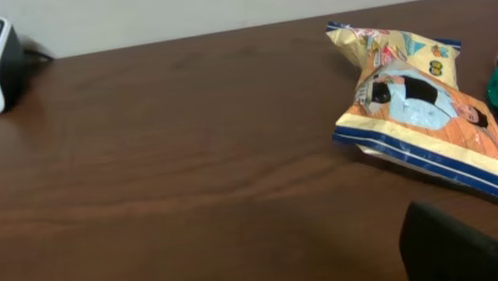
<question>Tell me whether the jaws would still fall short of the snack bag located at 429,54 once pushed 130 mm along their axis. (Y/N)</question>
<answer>Y</answer>
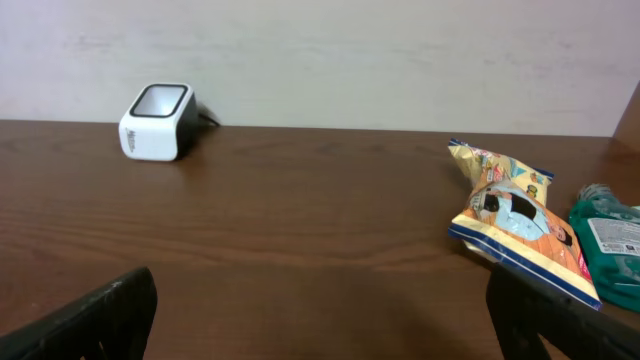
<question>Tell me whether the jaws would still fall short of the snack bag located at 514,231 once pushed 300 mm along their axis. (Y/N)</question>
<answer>N</answer>
